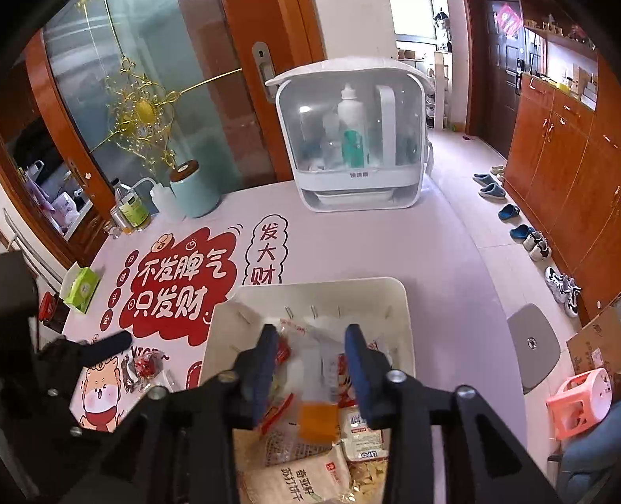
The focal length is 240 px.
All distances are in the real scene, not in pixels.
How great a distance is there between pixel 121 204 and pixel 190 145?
0.28 meters

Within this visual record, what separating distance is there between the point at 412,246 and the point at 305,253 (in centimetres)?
19.2

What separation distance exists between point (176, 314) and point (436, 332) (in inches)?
17.43

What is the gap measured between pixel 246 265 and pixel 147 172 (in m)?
0.51

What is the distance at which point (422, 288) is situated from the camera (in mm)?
342

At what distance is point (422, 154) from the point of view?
1.187 feet

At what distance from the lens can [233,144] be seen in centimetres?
57.6

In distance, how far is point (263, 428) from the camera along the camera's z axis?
21.8 centimetres

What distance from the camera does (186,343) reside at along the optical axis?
1.154 ft

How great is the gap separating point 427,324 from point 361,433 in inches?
7.11

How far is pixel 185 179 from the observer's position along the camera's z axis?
50.5 centimetres

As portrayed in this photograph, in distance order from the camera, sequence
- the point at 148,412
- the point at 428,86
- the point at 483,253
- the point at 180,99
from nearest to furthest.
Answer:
the point at 148,412 → the point at 428,86 → the point at 180,99 → the point at 483,253

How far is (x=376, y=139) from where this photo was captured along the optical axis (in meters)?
0.37

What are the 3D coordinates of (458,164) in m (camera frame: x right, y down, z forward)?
(1.332, -0.815, 1.777)

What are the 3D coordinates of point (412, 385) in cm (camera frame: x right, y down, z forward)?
(3.5, 4.5, 6.8)

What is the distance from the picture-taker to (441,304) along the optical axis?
318mm

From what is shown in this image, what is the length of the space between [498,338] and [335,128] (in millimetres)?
428

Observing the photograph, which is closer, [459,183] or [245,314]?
[245,314]

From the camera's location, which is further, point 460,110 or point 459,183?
point 460,110

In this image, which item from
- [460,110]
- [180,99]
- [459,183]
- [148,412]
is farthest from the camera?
[460,110]

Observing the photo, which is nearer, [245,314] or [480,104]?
[245,314]

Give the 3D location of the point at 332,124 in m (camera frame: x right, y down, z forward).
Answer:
(0.037, -0.221, 0.373)

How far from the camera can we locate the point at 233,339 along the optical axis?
12.03 inches
